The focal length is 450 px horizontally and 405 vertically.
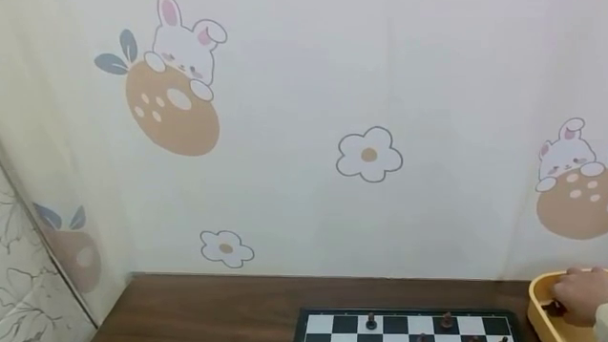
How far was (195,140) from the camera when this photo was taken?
2.028 feet

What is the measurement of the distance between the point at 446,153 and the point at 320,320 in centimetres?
31.1

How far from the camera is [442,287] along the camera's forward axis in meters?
0.67

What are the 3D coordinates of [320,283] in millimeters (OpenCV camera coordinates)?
(24, 197, 692)

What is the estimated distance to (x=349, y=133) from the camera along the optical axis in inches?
22.73

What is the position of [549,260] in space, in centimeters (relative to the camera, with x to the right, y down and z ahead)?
(38.1, 14.9, 63.5)

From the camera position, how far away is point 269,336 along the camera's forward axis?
605 mm

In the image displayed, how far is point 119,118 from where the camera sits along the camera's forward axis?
0.64 meters

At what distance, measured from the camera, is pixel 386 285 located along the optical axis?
2.217ft

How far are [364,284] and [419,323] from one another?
0.404 ft

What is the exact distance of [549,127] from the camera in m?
0.54

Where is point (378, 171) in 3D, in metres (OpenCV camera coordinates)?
(0.099, -0.001, 0.599)

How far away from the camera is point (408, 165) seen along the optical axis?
0.59 metres

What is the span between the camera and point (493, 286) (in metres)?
0.66
